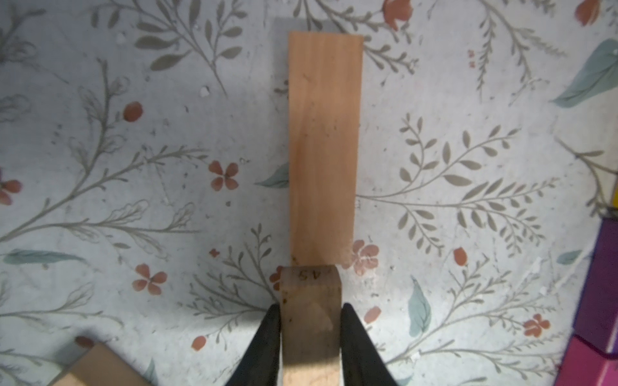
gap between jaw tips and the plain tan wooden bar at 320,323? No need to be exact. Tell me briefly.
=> Looks like 17 millimetres.
